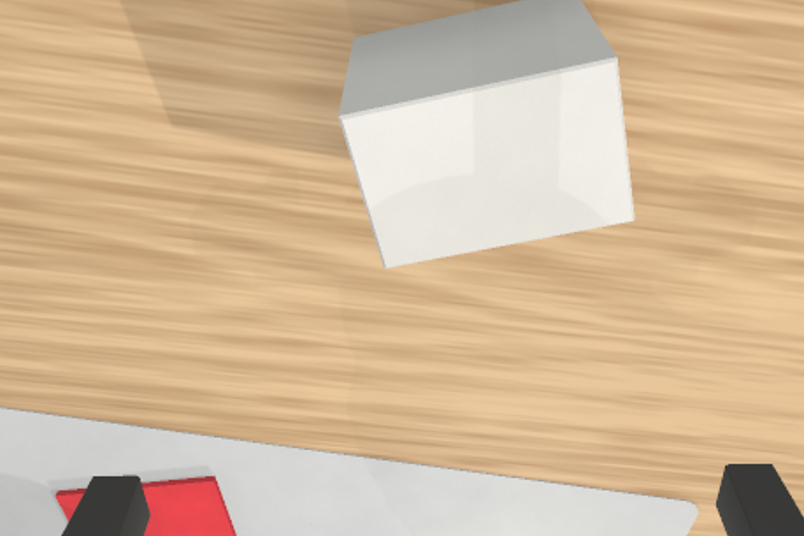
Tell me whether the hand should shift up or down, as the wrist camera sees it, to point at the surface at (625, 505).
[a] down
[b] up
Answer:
[a]
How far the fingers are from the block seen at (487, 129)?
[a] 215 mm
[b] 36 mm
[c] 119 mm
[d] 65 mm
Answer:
[c]
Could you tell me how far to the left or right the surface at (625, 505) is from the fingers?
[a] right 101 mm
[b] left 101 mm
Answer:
[a]
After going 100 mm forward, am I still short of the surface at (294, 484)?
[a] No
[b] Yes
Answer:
[b]
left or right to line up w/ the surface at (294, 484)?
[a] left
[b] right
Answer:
[a]
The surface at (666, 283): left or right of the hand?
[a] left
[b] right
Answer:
[b]
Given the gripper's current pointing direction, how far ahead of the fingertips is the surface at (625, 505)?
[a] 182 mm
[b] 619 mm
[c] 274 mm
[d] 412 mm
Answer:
[a]
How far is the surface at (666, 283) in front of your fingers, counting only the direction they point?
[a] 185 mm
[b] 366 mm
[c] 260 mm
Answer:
[a]
